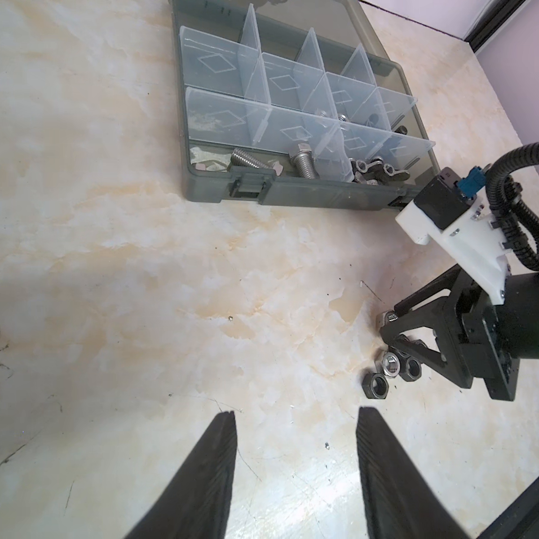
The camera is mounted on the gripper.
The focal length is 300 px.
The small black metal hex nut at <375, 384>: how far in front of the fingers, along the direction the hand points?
13.9 cm.
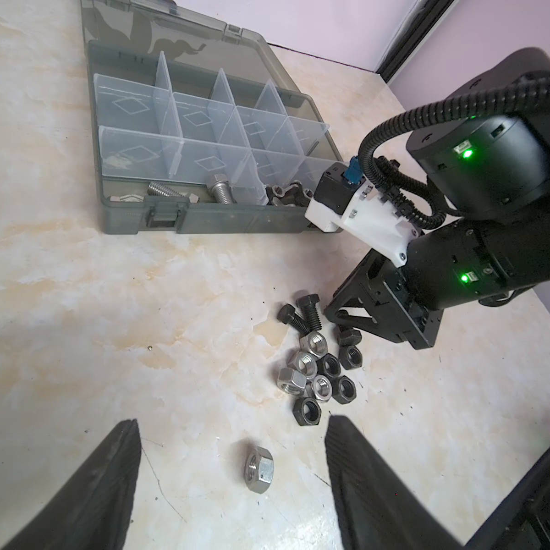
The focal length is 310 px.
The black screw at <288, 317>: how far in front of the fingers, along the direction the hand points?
18.0 cm.
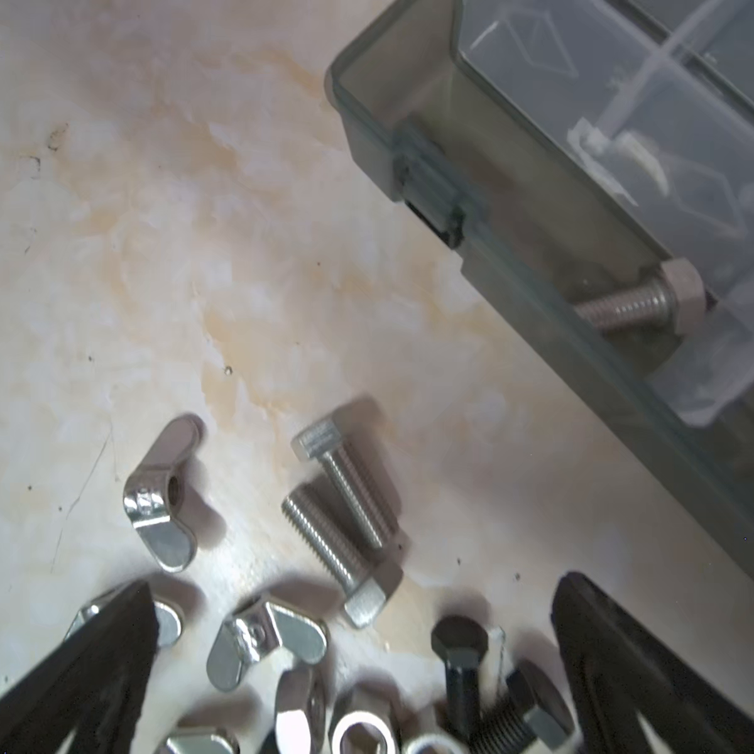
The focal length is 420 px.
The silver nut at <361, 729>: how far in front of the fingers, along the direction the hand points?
1.9 cm.
